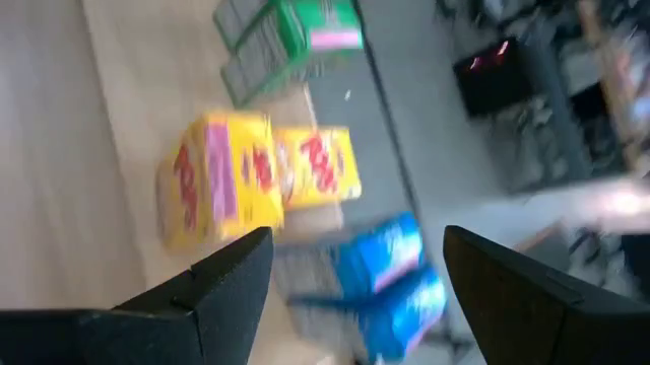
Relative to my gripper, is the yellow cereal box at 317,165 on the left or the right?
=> Left
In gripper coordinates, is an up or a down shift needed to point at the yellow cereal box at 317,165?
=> Down
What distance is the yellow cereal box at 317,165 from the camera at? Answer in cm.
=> 31.3 cm
